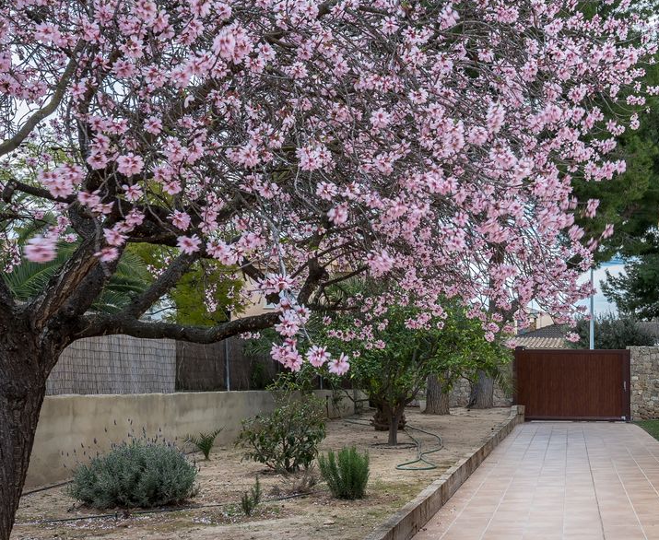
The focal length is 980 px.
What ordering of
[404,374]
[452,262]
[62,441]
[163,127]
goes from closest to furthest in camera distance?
[163,127], [452,262], [62,441], [404,374]

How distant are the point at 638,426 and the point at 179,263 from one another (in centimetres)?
1741

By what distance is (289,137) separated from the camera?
5.59m

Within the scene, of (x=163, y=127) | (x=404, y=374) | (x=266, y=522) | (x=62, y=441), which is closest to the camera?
(x=163, y=127)

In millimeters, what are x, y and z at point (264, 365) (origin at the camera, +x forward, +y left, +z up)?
(17224, 1121, -1674)

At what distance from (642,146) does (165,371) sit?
11.7m

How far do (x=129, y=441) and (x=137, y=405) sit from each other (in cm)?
61

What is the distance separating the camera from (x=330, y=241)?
6.07m

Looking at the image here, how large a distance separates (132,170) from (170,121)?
399mm

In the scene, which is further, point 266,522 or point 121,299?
point 121,299

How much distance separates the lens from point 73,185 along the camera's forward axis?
4.13 metres

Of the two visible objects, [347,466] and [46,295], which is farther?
[347,466]

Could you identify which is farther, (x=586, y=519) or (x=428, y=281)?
(x=586, y=519)

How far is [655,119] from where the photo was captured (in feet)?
72.1

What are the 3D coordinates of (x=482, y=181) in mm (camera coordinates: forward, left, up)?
(5821, -910, 522)

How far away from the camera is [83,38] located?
176 inches

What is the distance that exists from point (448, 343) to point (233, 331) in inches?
354

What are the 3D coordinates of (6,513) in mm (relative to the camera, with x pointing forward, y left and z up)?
(5362, 1732, -1317)

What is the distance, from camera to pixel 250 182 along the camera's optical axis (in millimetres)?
4887

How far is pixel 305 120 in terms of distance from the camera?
5.33 metres

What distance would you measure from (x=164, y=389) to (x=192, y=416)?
2.15ft

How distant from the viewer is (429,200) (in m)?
5.69

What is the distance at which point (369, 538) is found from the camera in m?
6.83
